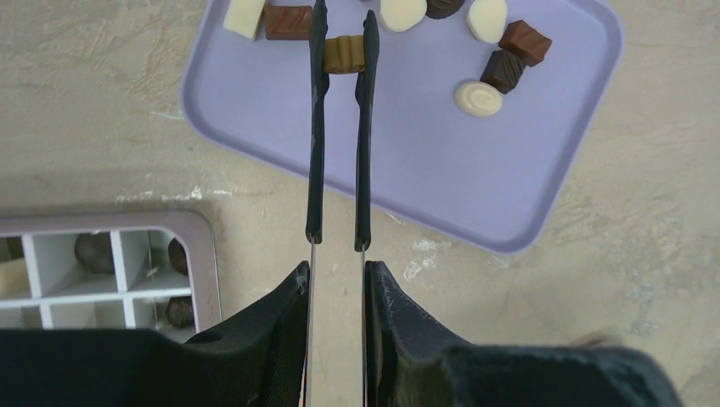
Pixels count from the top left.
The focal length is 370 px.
**Question:** what is distance of the point at <382, 158> to the camera
[A] 21.2 inches
[B] 11.5 inches
**Answer:** [B] 11.5 inches

**Question:** Which is nearer to us in this shot, the point at <653, 128> or the point at <266, 192>?
[A] the point at <653, 128>
[B] the point at <266, 192>
**Answer:** [B] the point at <266, 192>

**Question:** Can you tell if the point at <220, 36> is more than 6 inches away from the camera?
[A] No
[B] Yes
**Answer:** [B] Yes

**Question:** Which of these two is further from the camera: the point at <72, 302>, the point at <517, 180>?
[A] the point at <72, 302>
[B] the point at <517, 180>
**Answer:** [B] the point at <517, 180>

**Question:** Distance of the point at <517, 180> relative to the point at <266, 192>?
[A] 18.1 inches
[B] 12.3 inches
[C] 8.3 inches
**Answer:** [C] 8.3 inches

**Question:** At what distance from the camera does the point at <505, 223> appear?
[A] 6.5 inches
[B] 12.6 inches
**Answer:** [B] 12.6 inches

